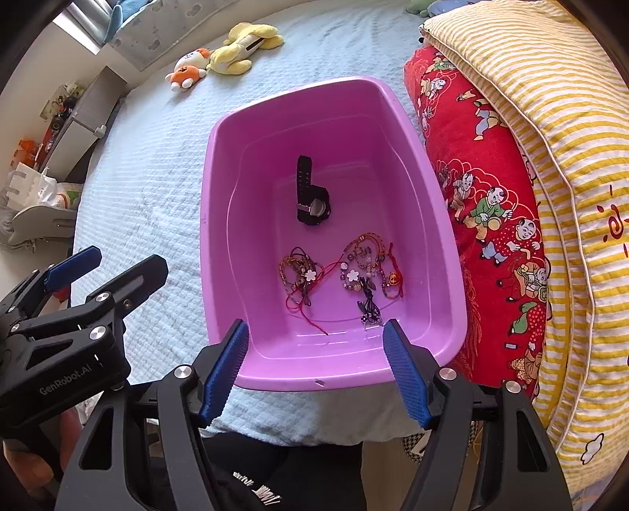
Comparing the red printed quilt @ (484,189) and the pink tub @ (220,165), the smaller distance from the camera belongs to the red printed quilt.
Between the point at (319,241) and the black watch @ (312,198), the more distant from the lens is the point at (319,241).
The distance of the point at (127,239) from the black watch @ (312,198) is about 567 mm.
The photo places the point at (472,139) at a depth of 207 mm.
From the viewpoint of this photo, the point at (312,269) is 407 mm away.
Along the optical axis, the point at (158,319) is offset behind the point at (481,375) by 270 mm.
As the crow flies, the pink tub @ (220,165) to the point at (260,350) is 249 mm.
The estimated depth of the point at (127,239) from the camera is 537 mm.
